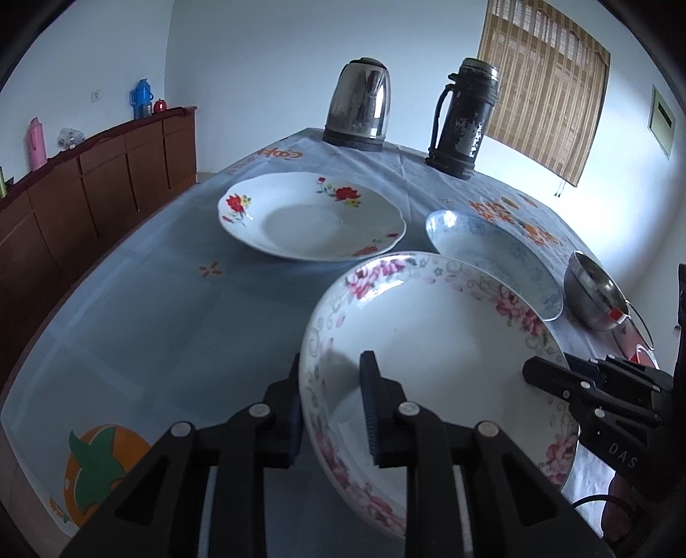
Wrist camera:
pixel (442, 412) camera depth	0.129 metres
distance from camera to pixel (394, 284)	0.161 metres
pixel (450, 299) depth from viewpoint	0.170 metres
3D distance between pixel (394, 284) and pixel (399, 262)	0.014 metres
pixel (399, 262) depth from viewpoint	0.159 metres
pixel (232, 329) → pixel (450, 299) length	0.149 metres
